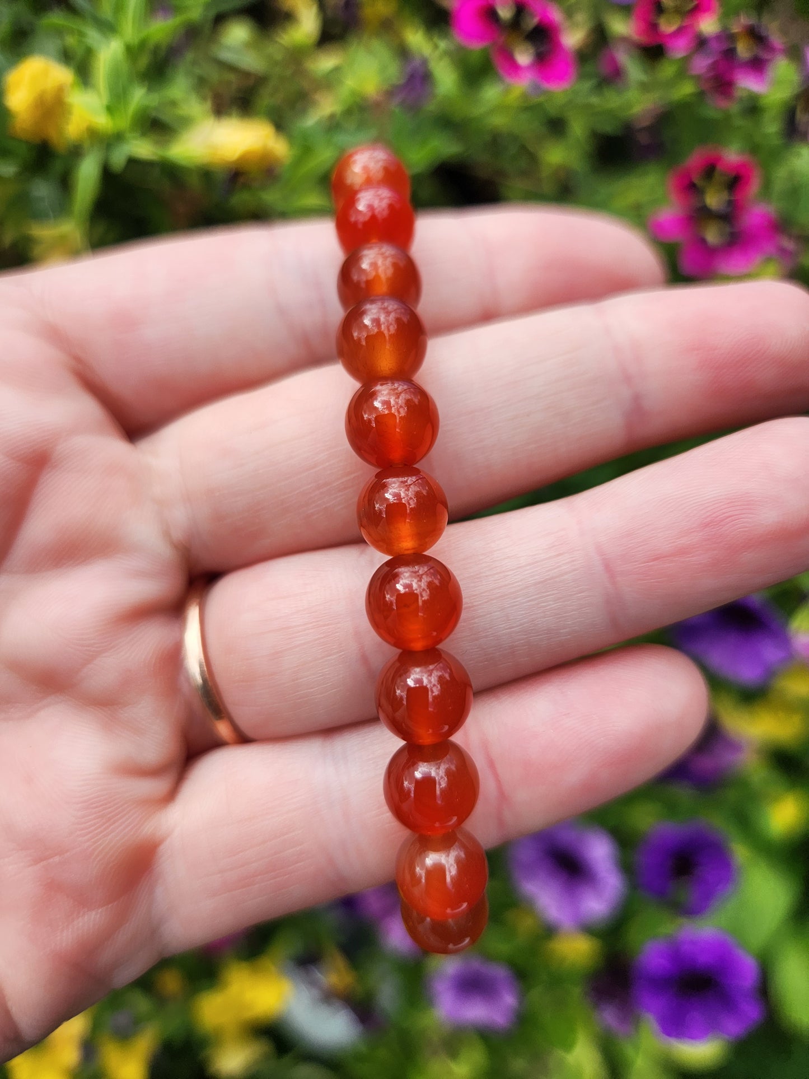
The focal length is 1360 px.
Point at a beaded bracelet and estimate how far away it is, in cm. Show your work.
Location: (409, 572)
Edge pixels: (364, 151), (448, 947)
Apparent size = sqrt((448 - 364)**2 + (947 - 151)**2) = 800 px
Actual size ~ 6.8 cm
Distance from the camera = focal length * actual size / apparent size = 1360 * 6.8 / 800 = 11.6 cm
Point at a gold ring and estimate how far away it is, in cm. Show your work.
Location: (204, 667)
Edge pixels: (191, 585), (225, 744)
Apparent size = sqrt((225 - 191)**2 + (744 - 585)**2) = 163 px
Actual size ~ 1.5 cm
Distance from the camera = focal length * actual size / apparent size = 1360 * 1.5 / 163 = 12.5 cm
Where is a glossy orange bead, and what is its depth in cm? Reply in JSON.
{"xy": [424, 695], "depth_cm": 11.3}
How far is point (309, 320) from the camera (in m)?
0.14
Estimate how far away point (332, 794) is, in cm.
12.3
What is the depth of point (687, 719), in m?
0.12
